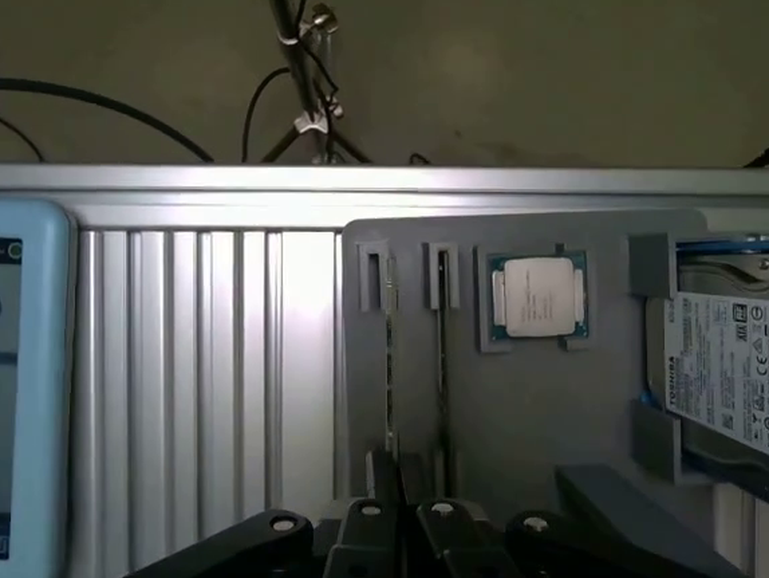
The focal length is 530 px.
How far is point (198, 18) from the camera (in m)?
1.15
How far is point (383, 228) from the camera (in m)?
0.29
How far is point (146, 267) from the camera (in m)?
0.30
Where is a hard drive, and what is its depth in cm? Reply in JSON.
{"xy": [726, 327], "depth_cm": 23.0}
